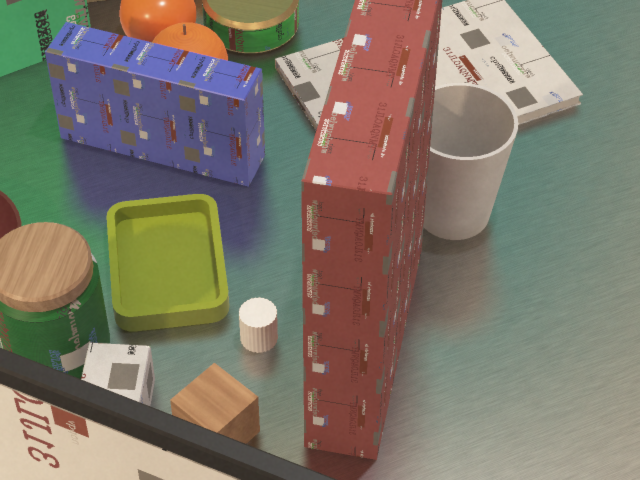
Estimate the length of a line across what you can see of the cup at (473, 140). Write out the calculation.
Actual size ~ 12.0 cm
Edge pixels: (465, 238), (478, 85)
Size in the image = sqrt((478 - 465)**2 + (238 - 85)**2) = 154 px
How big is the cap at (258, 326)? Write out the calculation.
Actual size ~ 3.9 cm
Edge pixels: (256, 298), (260, 351)
Size in the image = sqrt((260 - 256)**2 + (351 - 298)**2) = 53 px
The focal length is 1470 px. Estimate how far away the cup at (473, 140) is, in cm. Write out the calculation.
Depth = focal length * actual size / size in the image = 1470 * 12.0 / 154 = 114.5 cm
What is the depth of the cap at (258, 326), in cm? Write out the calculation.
Depth = focal length * actual size / size in the image = 1470 * 3.9 / 53 = 108.2 cm
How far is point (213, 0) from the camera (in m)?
1.280
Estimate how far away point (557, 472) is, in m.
1.008
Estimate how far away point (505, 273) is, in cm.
112.4
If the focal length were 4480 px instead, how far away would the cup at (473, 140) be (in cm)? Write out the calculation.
Depth = focal length * actual size / size in the image = 4480 * 12.0 / 154 = 349.1 cm
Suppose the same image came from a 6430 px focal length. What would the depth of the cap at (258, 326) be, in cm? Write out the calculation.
Depth = focal length * actual size / size in the image = 6430 * 3.9 / 53 = 473.2 cm
